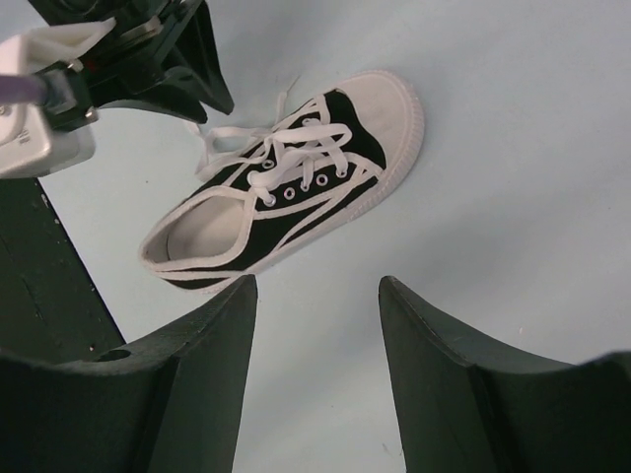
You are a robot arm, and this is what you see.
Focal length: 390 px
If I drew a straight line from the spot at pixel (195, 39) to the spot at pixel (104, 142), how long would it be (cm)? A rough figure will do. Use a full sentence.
The vector from the spot at pixel (195, 39) to the spot at pixel (104, 142) has a length of 18 cm.
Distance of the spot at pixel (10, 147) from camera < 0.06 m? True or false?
False
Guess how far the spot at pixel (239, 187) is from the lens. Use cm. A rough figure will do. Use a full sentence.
The range from the camera to the spot at pixel (239, 187) is 27 cm.
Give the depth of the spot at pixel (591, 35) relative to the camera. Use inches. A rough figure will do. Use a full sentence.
The depth of the spot at pixel (591, 35) is 12 in.
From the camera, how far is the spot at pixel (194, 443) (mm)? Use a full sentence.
The spot at pixel (194, 443) lies at roughly 78 mm from the camera.
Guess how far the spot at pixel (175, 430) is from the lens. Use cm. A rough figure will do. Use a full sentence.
Measured from the camera, the spot at pixel (175, 430) is 7 cm away.
